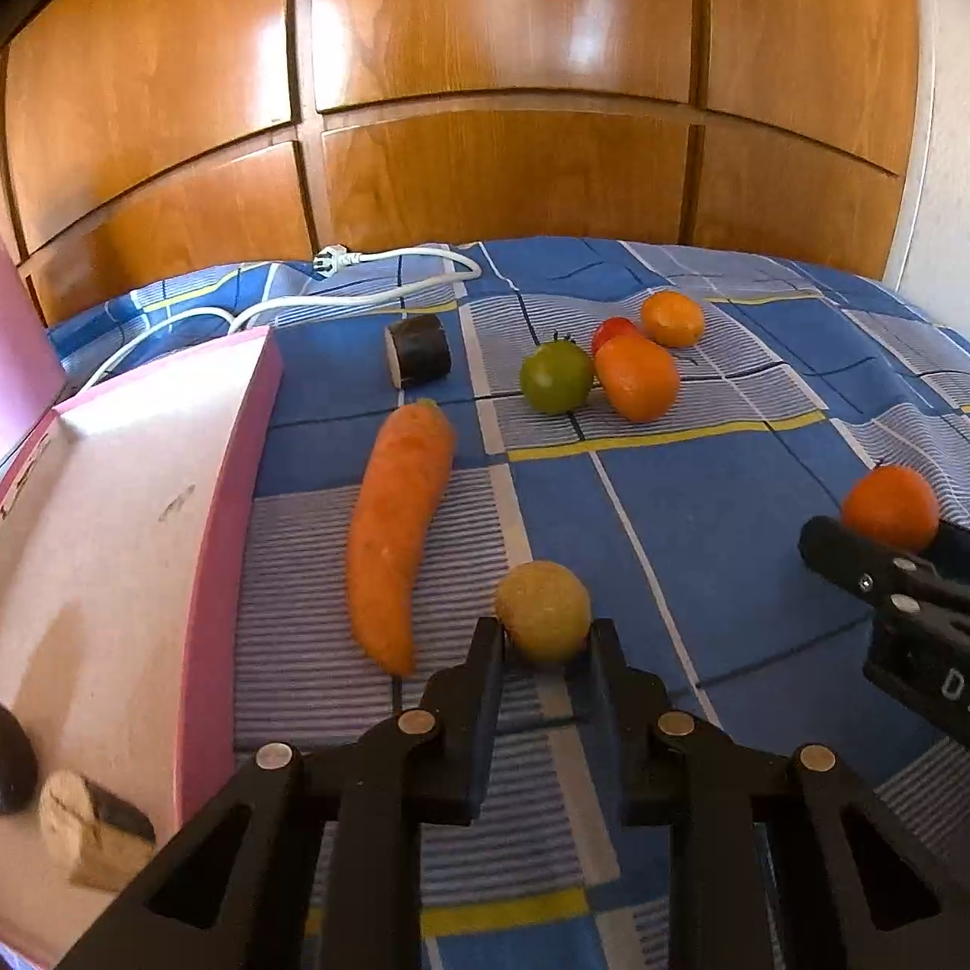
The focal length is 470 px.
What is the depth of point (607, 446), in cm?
19.1
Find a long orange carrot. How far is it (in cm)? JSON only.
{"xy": [404, 482], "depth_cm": 14.2}
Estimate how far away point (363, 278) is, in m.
0.308
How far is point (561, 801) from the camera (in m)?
0.094
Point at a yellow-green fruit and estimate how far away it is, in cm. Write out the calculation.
Pixel: (539, 599)
Opposite edges: (518, 566), (573, 655)
Apparent size = sqrt((573 - 518)**2 + (655 - 566)**2) = 105 px
Actual size ~ 2.7 cm
Depth = focal length * actual size / apparent size = 470 * 2.7 / 105 = 12.1 cm
